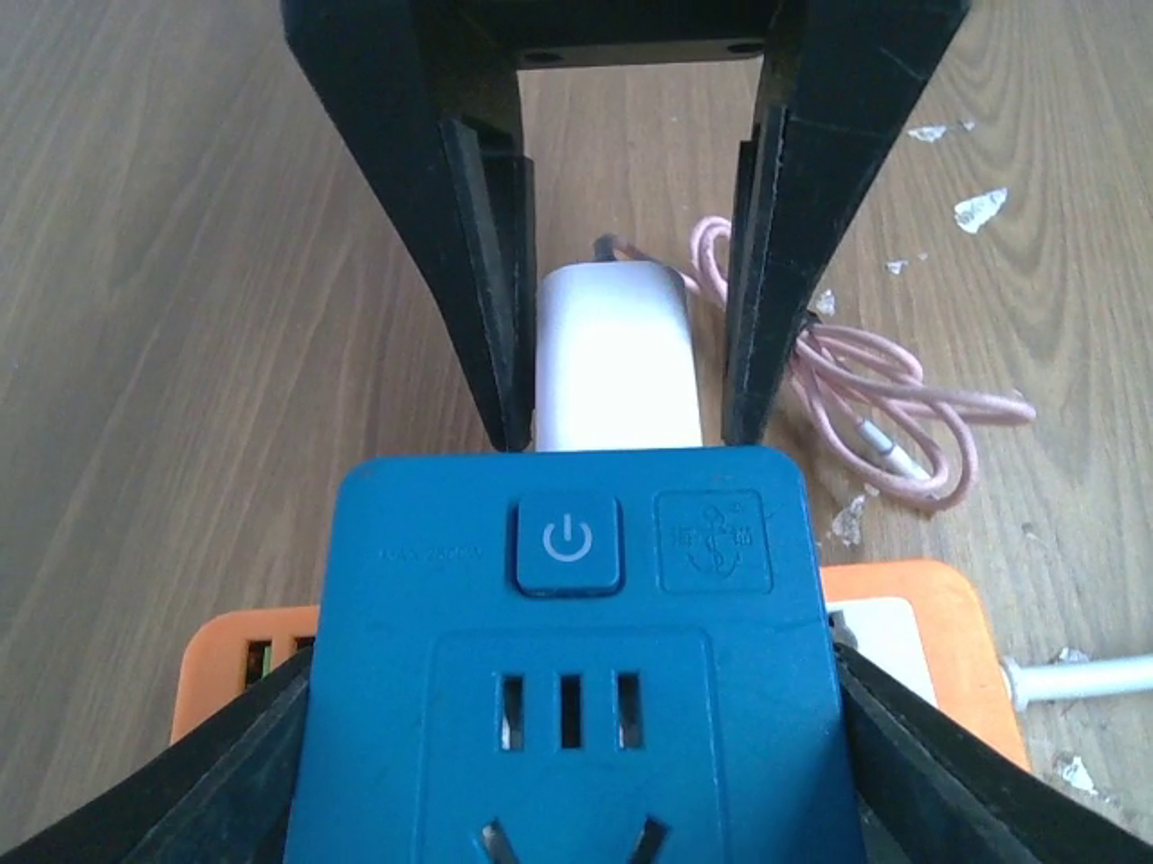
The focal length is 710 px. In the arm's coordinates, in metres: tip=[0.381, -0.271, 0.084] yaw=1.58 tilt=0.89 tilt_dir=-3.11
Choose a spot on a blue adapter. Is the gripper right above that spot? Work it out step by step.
Blue adapter: pixel (573, 657)
Where the gripper would land: (579, 692)
Offset right in the image ≈ 0.000 m
Offset up in the image ≈ 0.001 m
Image right, in the arm's axes = (cos(yaw), sin(yaw)) = (cos(1.58), sin(1.58)) = (-0.009, 1.000)
Image up, in the arm's axes = (-sin(yaw), cos(yaw)) = (-1.000, -0.009)
Move = offset right × image right + offset up × image up = 0.000 × (-0.009, 1.000) + 0.001 × (-1.000, -0.009) = (-0.001, 0.000) m
New position = tip + move = (0.381, -0.271) + (-0.001, 0.000) = (0.380, -0.271) m
Length of the move = √((-0.001)² + 0.000²) = 0.001 m
Lined up (within 0.02 m)? 0.001 < 0.02, so yes
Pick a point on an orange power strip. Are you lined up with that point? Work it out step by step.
Orange power strip: pixel (238, 647)
Where the gripper would land: (579, 692)
Offset right in the image ≈ -0.069 m
Offset up in the image ≈ 0.014 m
Image right, in the arm's axes = (cos(yaw), sin(yaw)) = (cos(1.58), sin(1.58)) = (-0.009, 1.000)
Image up, in the arm's axes = (-sin(yaw), cos(yaw)) = (-1.000, -0.009)
Move = offset right × image right + offset up × image up = -0.069 × (-0.009, 1.000) + 0.014 × (-1.000, -0.009) = (-0.013, -0.069) m
New position = tip + move = (0.381, -0.271) + (-0.013, -0.069) = (0.368, -0.340) m
Length of the move = √((-0.013)² + (-0.069)²) = 0.070 m
Lined up (within 0.02 m)? 0.070 ≥ 0.02, so no
